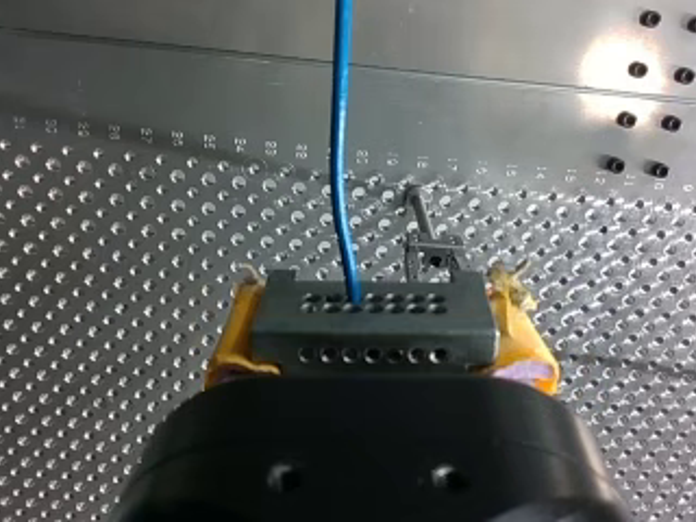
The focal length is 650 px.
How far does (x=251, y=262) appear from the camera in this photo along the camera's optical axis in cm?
48.5

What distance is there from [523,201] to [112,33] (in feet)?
0.967

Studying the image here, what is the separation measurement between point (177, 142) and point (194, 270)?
93 mm

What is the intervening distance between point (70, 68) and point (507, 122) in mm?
291

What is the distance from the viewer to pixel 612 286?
18.94 inches

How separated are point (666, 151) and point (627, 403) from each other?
8.14 inches

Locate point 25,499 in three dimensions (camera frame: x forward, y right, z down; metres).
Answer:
(0.563, -0.273, 0.202)

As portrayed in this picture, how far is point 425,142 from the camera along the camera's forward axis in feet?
1.474

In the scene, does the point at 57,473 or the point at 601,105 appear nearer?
the point at 601,105

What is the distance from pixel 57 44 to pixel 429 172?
0.257 metres

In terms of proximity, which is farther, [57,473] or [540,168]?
[57,473]

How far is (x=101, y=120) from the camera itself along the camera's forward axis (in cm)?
45.4

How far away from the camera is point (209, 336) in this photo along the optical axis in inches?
20.02

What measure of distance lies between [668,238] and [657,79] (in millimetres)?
113

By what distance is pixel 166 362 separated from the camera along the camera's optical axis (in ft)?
1.685

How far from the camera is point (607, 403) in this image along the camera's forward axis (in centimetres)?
52.5

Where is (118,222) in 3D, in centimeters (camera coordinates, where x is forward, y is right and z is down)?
(47.8, -16.4, -2.7)

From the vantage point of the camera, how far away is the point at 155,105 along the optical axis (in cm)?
44.9

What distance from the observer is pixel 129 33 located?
1.423 ft

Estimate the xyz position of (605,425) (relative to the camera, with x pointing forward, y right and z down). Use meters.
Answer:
(0.542, 0.217, 0.139)
